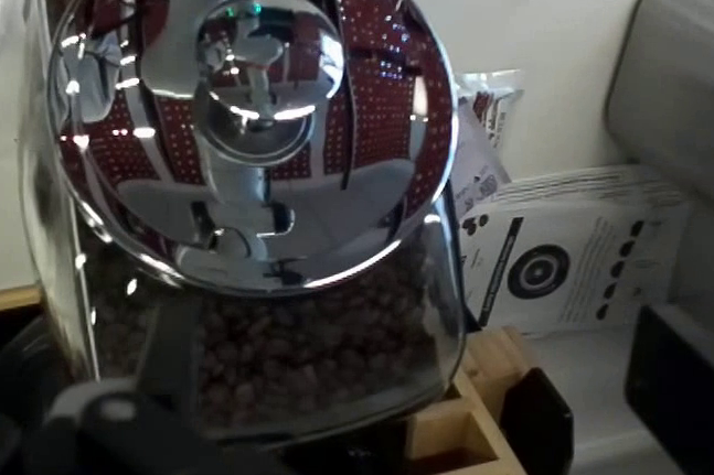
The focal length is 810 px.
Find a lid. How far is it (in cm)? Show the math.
Location: (254, 119)
Endpoints: (53, 118), (451, 92)
Apparent size = sqrt((451 - 53)^2 + (118 - 92)^2) = 399 px
Actual size: about 12.2 cm
Depth = focal length * actual size / apparent size = 810 * 12.2 / 399 = 24.8 cm
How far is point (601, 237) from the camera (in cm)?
52.4
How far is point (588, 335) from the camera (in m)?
0.567
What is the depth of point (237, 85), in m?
0.231
